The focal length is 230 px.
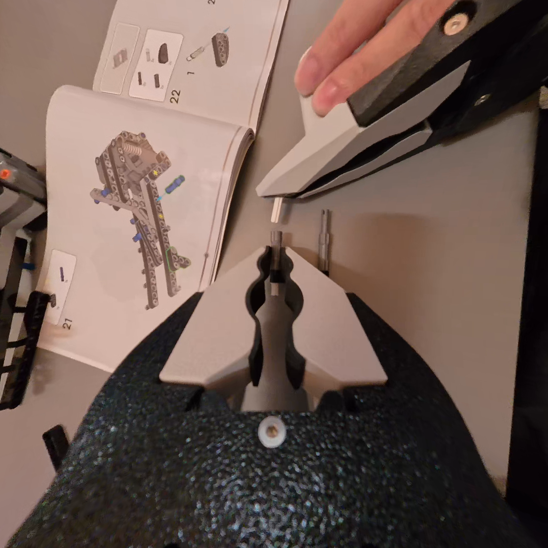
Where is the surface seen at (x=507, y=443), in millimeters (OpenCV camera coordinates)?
(146, 106, 144)

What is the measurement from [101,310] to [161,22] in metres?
0.217

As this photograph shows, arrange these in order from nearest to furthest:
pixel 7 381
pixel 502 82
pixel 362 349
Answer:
pixel 362 349 < pixel 502 82 < pixel 7 381

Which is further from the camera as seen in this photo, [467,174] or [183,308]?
[467,174]

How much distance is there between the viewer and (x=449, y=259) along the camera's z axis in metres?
0.151

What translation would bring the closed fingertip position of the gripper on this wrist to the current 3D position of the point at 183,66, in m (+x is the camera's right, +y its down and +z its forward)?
(-0.065, -0.135, 0.014)

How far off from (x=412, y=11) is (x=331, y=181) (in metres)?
0.068

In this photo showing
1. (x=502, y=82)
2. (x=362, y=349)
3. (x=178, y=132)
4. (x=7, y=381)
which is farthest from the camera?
(x=7, y=381)

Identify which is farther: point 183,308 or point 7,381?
point 7,381

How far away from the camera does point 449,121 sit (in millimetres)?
120

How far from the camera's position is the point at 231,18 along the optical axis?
0.545ft

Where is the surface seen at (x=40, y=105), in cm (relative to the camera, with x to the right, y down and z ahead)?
(-18.0, -13.0, 17.8)

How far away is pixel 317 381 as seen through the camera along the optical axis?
0.068 m

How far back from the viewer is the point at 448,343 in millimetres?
149

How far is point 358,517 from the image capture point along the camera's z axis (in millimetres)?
39

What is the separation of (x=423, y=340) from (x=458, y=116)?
0.421 feet

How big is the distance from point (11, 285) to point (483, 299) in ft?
1.039

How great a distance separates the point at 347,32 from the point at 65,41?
0.223 meters

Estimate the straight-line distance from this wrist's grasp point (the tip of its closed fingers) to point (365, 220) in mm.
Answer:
66

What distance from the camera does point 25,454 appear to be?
0.556 feet

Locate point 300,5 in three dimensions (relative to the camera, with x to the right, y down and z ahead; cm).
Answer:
(1.9, -19.1, 16.4)

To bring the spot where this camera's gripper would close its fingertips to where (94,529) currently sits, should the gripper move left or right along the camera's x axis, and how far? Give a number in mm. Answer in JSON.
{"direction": "left", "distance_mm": 30}

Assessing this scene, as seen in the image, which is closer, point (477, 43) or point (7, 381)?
point (477, 43)

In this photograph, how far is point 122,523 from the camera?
0.126 feet

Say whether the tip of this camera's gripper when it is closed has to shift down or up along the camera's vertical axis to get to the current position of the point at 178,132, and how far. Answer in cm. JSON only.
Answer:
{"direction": "up", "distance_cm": 7.3}

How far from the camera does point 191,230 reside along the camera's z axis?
0.154 meters
